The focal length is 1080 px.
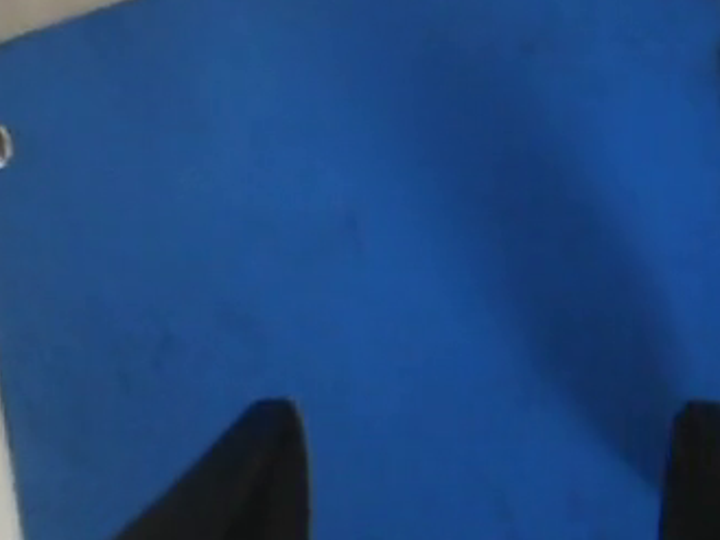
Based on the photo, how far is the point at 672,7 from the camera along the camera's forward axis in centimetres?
12.9

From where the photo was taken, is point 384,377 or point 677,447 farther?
point 384,377

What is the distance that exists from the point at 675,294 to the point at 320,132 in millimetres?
63

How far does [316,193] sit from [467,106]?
0.032m

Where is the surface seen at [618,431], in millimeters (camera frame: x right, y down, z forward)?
(34, 22, 142)

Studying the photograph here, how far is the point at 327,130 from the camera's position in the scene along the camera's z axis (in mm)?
168

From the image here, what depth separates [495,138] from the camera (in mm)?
148

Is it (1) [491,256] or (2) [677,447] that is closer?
(2) [677,447]

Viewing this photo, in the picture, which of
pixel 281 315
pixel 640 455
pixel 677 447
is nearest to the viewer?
pixel 677 447

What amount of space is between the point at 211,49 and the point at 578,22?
70mm

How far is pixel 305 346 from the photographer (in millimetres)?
177

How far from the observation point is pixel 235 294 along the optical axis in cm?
18.6

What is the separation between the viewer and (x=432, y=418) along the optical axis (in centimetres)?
16.2

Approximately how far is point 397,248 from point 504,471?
36mm

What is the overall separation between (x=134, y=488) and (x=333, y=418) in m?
0.053

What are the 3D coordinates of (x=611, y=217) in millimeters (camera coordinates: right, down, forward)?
(33, -7, 138)

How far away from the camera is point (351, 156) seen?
166 mm

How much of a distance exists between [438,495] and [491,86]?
0.201ft

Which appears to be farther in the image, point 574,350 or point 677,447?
point 574,350

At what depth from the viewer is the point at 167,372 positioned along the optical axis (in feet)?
0.654

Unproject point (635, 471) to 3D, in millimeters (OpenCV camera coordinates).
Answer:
(36, 27, 141)

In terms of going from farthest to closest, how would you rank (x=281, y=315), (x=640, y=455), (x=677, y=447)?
(x=281, y=315) > (x=640, y=455) > (x=677, y=447)

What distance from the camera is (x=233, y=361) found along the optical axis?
0.188 meters
